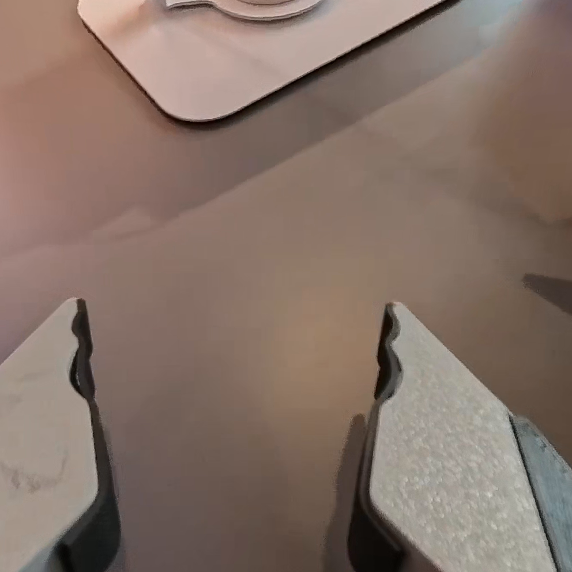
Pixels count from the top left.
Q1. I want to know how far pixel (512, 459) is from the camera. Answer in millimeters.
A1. approx. 80 mm

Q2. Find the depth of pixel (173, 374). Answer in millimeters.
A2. approx. 191 mm

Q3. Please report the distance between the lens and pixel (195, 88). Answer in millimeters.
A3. approx. 281 mm

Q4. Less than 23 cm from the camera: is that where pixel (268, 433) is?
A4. yes

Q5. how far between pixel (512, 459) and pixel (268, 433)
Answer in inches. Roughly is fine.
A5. approx. 4 in

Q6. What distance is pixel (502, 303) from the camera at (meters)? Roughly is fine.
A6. approx. 0.21 m

